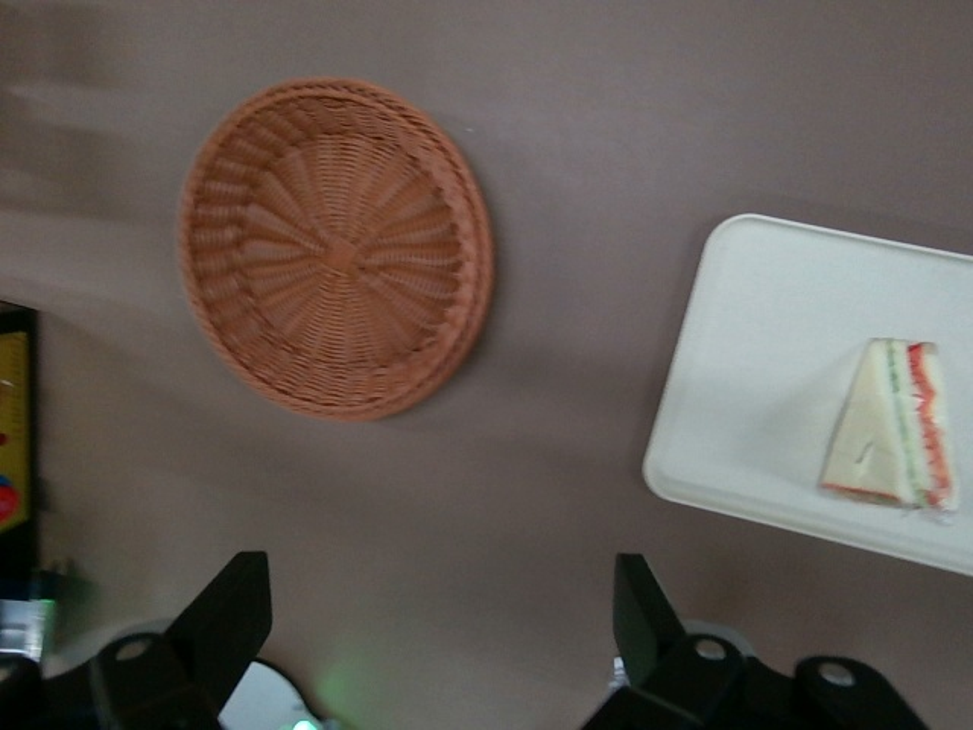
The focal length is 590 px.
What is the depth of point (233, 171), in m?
0.529
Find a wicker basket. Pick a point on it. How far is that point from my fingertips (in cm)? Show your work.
Where the fingertips would meet: at (446, 561), depth ≈ 16.3 cm
Wicker basket: at (336, 247), depth ≈ 55.0 cm
Forward = object depth - fingertip depth = 55.0 - 16.3 = 38.7 cm
Right of the fingertips ≈ -13.2 cm
Down from the fingertips ≈ -17.0 cm
Straight-line distance = √(forward² + right² + down²) = √(38.7² + (-13.2)² + (-17.0)²) = 44.3 cm
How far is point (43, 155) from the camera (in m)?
0.597
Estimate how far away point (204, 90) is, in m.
0.552
